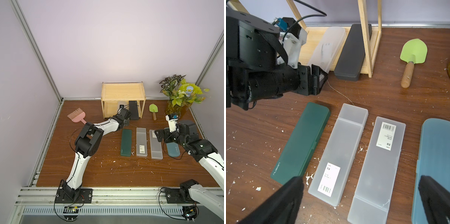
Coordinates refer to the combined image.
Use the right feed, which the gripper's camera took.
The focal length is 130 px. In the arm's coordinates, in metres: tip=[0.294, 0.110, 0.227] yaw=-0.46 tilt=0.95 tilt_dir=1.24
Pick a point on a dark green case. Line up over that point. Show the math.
Dark green case: pixel (301, 143)
Where the gripper would land: (373, 182)
Offset right in the picture ~ -0.180 m
Offset up in the picture ~ 0.082 m
Picture right, in the arm's axes = (cos(yaw), sin(yaw)) = (cos(-0.46), sin(-0.46)) = (0.896, -0.444)
Picture up, in the arm's axes = (-sin(yaw), cos(yaw)) = (0.444, 0.896)
Move = offset right * picture right + offset up * picture up = -0.180 * (0.896, -0.444) + 0.082 * (0.444, 0.896) = (-0.125, 0.153) m
New position = tip + move = (0.294, 0.110) + (-0.125, 0.153) = (0.169, 0.263) m
Length of the move = sqrt((-0.125)**2 + 0.153**2) = 0.198 m
Already lined up (within 0.02 m)? 0.198 >= 0.02, so no
